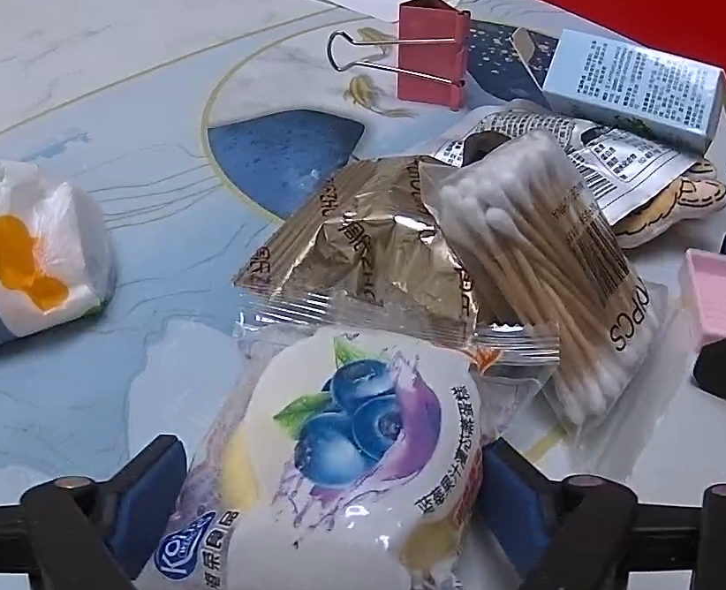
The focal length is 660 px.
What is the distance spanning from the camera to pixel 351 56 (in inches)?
14.02

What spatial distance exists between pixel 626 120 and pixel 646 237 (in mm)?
48

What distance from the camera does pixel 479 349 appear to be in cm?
15.2

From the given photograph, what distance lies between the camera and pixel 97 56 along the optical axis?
365mm

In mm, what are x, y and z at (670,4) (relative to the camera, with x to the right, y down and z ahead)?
(197, -182, 358)

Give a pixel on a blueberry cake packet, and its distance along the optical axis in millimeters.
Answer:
[336, 488], 115 millimeters

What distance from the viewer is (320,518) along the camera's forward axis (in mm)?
111

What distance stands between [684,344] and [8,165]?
0.228 meters

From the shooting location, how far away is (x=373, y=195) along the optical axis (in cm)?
19.4

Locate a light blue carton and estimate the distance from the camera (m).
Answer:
(636, 91), 0.234 m

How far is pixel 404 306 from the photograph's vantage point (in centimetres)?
17.4

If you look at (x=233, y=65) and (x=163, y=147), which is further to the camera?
(x=233, y=65)

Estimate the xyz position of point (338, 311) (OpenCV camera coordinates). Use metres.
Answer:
(-0.006, 0.004, 0.155)

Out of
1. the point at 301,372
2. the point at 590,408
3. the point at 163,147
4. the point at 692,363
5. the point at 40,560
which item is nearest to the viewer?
the point at 40,560

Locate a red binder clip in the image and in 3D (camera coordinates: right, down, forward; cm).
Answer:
(428,51), at (3.2, -11.4, 29.6)

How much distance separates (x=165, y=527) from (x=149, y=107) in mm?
255

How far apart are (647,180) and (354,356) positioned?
0.487ft

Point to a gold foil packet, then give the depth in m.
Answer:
(371, 250), 0.185 m

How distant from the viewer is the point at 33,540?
0.257ft

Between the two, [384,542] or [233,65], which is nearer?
[384,542]

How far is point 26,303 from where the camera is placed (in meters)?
0.188
